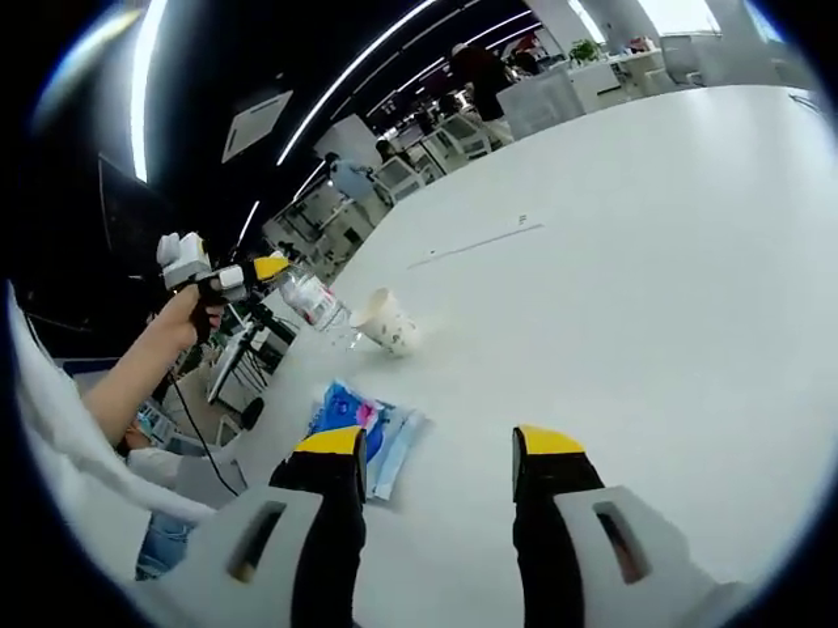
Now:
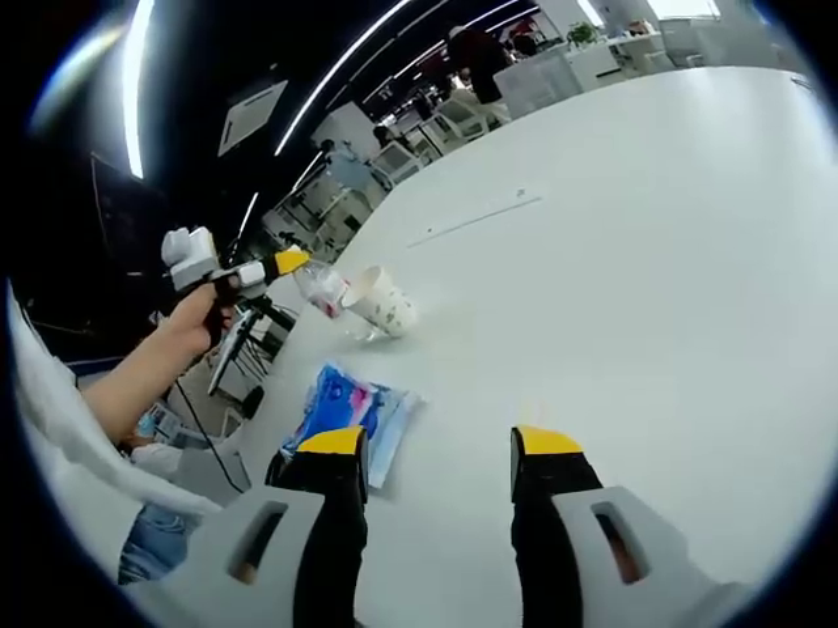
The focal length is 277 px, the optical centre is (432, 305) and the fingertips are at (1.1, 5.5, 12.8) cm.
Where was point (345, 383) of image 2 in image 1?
[351, 400]
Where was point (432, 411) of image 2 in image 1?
[437, 429]
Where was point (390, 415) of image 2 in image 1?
[396, 432]
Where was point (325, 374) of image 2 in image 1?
[332, 391]
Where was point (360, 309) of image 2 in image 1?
[367, 329]
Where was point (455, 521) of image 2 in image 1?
[458, 531]
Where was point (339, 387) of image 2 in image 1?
[346, 404]
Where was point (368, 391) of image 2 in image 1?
[374, 408]
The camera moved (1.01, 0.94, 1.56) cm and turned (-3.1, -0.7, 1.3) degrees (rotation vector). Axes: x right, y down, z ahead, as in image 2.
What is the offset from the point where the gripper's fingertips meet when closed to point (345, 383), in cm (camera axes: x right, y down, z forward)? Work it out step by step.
Match in image 1: (351, 400)
Lens distortion: small
Corrected for the turn = (351, 400) rotated by (3.1, 0.7, -1.3) degrees = (358, 385)
Disparity in x = 358 - 345 = 13 px
Pixels from centre = 358 - 432 = -74 px
Depth = (focal length * move right - pixels from centre * move ahead) / disparity = (277 * 1.01 - (-74) * 1.56) / 13 = (279.77 - (-115.44)) / 13 = 395.21 / 13 = 30.4 cm
Right of the camera: about -10.3 cm
Down from the camera: about 9.2 cm
From the fingertips = (right, down, depth) - fingertips = (-10.3, 9.2, 30.4) - (1.1, 5.5, 12.8) = (-11.4, 3.7, 17.6) cm
Between the fingers? no
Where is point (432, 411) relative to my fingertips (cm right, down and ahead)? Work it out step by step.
Match in image 1: (437, 429)
Lens distortion: small
Corrected for the turn = (437, 429) rotated by (3.1, 0.7, -1.3) degrees = (443, 411)
Disparity in x = 443 - 432 = 11 px
Pixels from centre = 443 - 432 = 11 px
Depth = (focal length * move right - pixels from centre * move ahead) / disparity = (277 * 1.01 - 11 * 1.56) / 11 = (279.77 - 17.16) / 11 = 262.61 / 11 = 23.9 cm
Right of the camera: about 0.0 cm
Down from the camera: about 9.6 cm
From the fingertips = (right, down, depth) - fingertips = (0.0, 9.6, 23.9) - (1.1, 5.5, 12.8) = (-1.1, 4.1, 11.1) cm
Between the fingers? no
